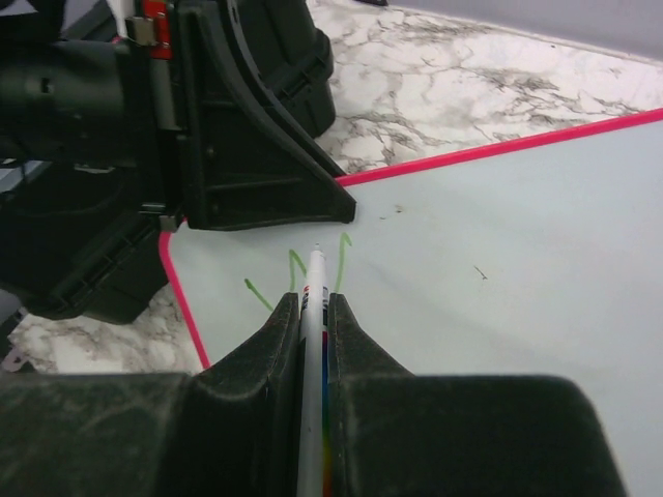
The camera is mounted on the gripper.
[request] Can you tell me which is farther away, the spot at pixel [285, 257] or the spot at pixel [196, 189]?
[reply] the spot at pixel [285, 257]
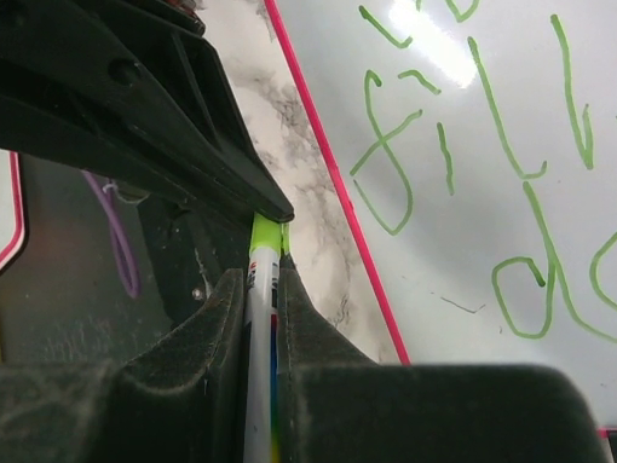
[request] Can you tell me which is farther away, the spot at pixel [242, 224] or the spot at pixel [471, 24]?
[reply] the spot at pixel [471, 24]
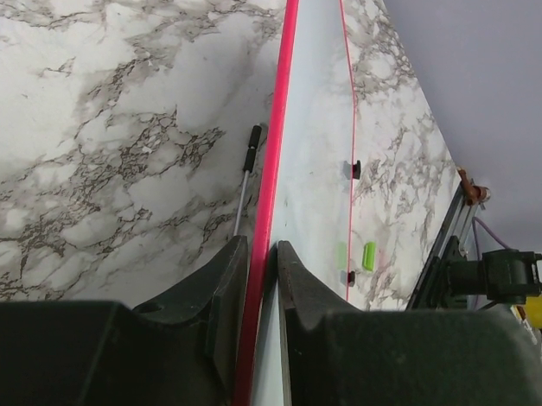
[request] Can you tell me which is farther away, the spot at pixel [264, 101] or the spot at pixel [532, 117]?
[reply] the spot at pixel [532, 117]
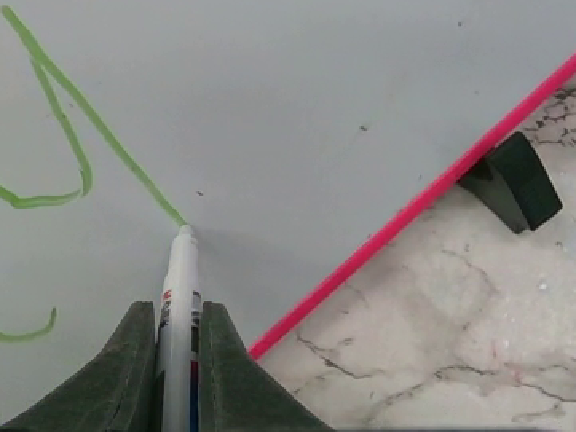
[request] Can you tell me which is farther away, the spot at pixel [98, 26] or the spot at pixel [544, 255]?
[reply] the spot at pixel [544, 255]
